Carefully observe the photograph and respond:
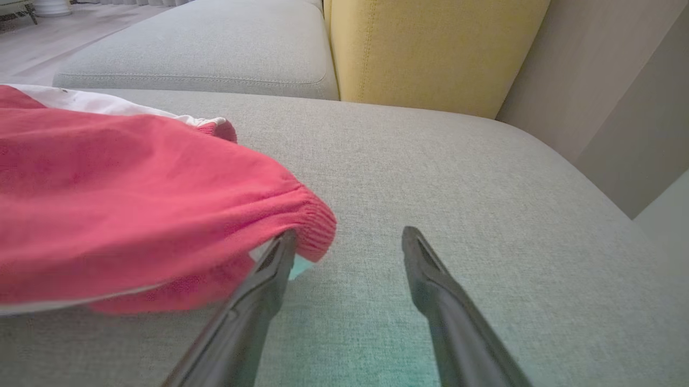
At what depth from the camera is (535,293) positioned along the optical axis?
16.2cm

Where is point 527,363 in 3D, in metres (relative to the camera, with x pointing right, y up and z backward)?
(0.093, -0.076, -0.132)

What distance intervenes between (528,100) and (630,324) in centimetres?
43.4

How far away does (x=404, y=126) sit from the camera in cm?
31.5

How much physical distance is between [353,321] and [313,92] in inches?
19.39

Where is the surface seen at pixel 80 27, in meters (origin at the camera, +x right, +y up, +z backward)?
(-2.089, 1.490, -1.944)

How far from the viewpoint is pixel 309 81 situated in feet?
1.72

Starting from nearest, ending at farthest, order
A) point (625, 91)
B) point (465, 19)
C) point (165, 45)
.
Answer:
point (625, 91) < point (465, 19) < point (165, 45)

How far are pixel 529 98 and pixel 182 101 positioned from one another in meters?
0.54

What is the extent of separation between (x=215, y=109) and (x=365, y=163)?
17.7 centimetres

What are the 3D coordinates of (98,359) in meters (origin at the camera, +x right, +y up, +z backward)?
(-0.111, -0.065, -0.114)

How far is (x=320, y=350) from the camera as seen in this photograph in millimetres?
128

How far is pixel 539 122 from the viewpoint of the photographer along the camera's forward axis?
1.442 feet

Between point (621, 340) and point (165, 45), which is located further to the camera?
point (165, 45)

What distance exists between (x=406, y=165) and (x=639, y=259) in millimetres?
195

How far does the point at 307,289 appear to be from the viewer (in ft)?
0.48

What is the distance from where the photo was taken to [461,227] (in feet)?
0.64

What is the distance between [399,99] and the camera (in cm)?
47.4

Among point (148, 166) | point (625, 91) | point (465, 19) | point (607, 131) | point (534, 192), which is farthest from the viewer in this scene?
point (465, 19)

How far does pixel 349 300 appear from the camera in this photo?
0.15 meters

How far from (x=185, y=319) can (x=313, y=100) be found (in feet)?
0.99

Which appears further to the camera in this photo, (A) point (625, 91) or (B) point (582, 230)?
(A) point (625, 91)

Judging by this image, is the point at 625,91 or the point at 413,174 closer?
the point at 413,174
